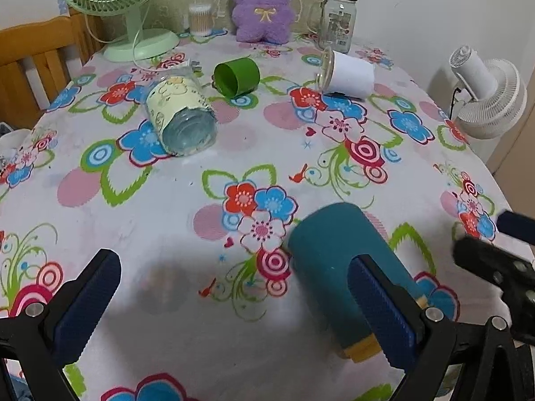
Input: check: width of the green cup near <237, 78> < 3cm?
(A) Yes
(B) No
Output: B
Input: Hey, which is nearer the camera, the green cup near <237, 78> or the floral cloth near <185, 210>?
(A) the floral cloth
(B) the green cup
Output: A
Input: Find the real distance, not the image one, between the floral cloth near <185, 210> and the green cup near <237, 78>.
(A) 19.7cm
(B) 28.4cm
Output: A
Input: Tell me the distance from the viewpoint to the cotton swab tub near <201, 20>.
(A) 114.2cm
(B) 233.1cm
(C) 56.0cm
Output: C
